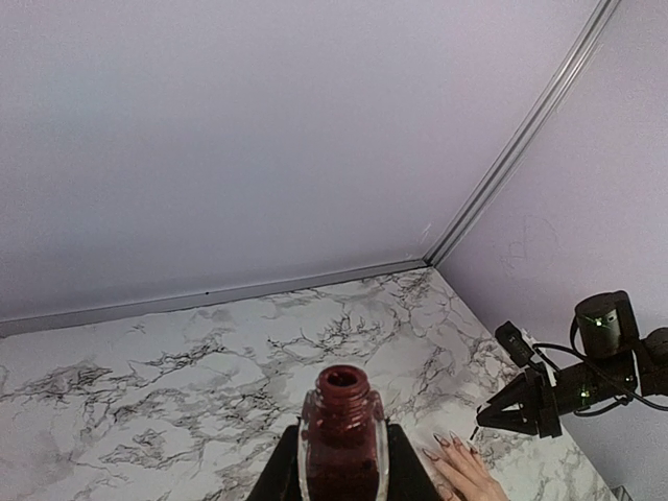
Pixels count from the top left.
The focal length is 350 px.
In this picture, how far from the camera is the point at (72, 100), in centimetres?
21.1 centimetres.
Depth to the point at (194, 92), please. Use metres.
0.275 metres.
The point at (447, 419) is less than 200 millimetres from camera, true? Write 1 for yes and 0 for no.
0
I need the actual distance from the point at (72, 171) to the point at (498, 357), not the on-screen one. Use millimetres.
741 millimetres.
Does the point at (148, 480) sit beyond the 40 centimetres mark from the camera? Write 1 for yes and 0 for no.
0
